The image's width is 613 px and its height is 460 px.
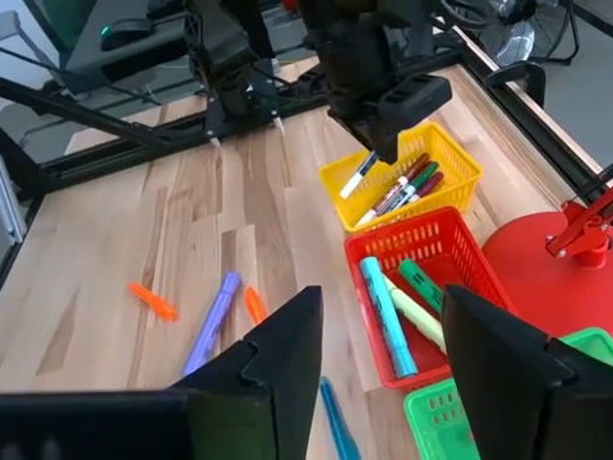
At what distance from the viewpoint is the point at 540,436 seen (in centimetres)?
5.8

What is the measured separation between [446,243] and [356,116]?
15.3cm

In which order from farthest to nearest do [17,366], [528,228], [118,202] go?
1. [118,202]
2. [17,366]
3. [528,228]

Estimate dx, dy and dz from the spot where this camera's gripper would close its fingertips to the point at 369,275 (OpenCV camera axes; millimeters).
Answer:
(39, 25, 281)

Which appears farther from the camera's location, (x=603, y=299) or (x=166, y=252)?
(x=166, y=252)

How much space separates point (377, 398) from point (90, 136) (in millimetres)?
741

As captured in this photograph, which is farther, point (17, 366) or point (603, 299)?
point (17, 366)

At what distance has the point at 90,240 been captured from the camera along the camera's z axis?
2.012ft

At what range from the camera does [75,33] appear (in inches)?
90.35

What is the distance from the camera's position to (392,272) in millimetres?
417

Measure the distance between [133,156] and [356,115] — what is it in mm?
466

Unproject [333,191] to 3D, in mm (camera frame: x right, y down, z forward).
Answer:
(34, -47, 494)

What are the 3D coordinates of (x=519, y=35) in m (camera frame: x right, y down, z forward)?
(0.965, -0.885, 1.767)

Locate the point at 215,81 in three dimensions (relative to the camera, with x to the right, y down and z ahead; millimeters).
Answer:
(-133, -221, 627)

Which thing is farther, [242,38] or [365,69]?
[242,38]

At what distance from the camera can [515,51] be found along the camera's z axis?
5.889 feet

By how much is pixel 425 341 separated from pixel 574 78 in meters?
2.09

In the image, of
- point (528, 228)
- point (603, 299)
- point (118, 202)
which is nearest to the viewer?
point (603, 299)

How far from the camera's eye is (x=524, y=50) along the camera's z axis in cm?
179.7

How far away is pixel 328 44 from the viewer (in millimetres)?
335

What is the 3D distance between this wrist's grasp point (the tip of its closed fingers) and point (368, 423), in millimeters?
270

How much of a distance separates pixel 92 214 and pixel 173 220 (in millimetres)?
156

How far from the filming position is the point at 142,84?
1.01 m

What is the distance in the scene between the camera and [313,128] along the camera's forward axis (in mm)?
644

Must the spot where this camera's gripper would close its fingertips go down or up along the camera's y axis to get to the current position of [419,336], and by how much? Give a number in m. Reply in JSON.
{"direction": "down", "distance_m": 0.078}

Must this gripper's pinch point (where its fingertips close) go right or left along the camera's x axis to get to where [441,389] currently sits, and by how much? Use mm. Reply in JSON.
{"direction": "right", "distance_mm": 73}

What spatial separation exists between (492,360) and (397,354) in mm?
287
